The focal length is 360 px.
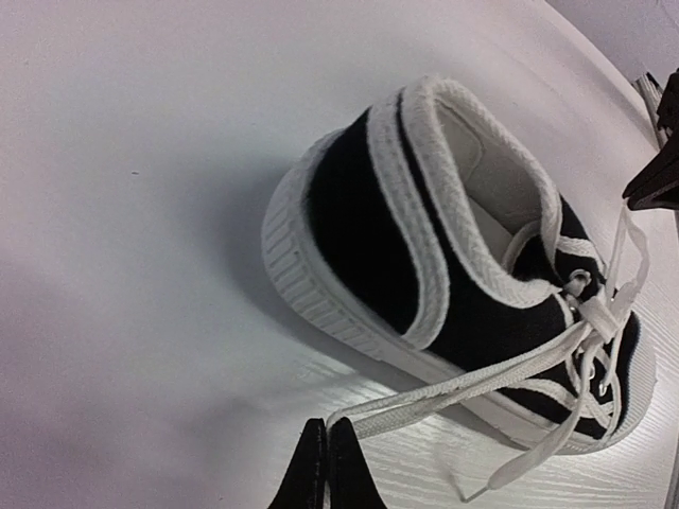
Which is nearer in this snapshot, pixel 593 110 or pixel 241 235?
pixel 241 235

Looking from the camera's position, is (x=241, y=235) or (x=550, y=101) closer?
(x=241, y=235)

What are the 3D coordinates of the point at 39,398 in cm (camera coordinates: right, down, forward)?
(-11.0, 5.7, 9.9)

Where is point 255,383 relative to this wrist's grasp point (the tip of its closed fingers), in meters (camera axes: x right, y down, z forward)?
(-0.028, -0.002, 0.035)

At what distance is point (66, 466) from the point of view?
0.308 ft

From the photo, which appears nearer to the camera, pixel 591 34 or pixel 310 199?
pixel 310 199

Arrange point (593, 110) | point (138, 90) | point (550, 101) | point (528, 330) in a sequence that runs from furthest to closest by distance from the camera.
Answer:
point (593, 110)
point (550, 101)
point (138, 90)
point (528, 330)

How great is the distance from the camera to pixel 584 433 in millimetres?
123

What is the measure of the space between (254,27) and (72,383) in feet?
0.682

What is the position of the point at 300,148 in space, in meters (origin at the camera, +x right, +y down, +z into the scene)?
(-0.014, -0.047, 0.168)

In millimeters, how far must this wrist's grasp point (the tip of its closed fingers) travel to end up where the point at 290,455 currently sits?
42

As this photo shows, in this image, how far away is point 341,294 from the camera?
10.7cm

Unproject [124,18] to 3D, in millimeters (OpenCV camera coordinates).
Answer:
(-123, -138, 163)

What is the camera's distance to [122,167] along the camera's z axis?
0.138 m

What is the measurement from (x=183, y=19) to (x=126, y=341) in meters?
0.182

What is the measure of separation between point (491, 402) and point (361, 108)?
0.158 meters

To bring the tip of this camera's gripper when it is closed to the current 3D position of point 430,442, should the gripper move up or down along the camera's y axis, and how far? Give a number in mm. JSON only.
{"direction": "down", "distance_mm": 33}

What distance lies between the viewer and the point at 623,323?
0.139m

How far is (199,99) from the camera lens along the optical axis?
0.160 meters

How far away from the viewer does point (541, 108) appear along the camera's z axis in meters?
0.258

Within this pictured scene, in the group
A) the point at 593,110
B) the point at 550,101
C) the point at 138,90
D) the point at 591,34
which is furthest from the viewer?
the point at 591,34

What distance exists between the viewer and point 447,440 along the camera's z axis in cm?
14.2

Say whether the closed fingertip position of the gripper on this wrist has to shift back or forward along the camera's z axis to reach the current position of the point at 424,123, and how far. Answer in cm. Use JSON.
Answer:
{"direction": "back", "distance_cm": 1.8}

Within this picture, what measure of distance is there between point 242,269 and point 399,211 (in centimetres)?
7.8

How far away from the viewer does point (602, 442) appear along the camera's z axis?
0.420 ft

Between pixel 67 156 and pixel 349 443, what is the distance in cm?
16.1

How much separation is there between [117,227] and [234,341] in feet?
0.220
